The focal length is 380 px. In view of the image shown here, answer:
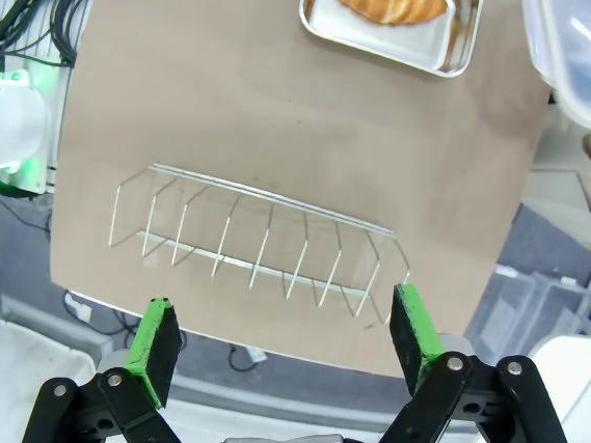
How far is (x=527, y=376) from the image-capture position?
8.4 cm

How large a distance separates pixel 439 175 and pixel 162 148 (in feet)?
1.088

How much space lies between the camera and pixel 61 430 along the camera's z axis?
7.2 cm

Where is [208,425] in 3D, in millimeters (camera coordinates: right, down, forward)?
(-374, 882, 1434)

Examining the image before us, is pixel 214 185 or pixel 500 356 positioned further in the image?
pixel 500 356

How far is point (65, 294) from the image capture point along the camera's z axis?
1456 mm

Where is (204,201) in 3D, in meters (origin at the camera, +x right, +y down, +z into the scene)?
(-0.108, -0.023, 0.436)

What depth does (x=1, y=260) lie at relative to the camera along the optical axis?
1.422 meters

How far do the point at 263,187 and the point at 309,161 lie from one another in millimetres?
60

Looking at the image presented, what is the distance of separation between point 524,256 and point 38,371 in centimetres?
211.0

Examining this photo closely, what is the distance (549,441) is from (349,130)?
38.7 cm

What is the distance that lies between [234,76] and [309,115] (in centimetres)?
9.6

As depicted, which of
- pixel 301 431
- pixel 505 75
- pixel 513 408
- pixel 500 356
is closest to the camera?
pixel 513 408

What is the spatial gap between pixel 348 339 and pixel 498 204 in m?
0.267

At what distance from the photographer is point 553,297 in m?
1.393

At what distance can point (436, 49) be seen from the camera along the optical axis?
0.390m

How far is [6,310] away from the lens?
1489 mm

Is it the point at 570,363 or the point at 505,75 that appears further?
the point at 570,363

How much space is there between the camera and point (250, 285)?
459 millimetres

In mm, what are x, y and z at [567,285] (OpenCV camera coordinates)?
(1182, 284, 1324)

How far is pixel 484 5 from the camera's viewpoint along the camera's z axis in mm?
372

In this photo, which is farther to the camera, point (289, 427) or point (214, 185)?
point (289, 427)

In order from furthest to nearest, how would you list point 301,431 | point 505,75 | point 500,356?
point 301,431 → point 500,356 → point 505,75
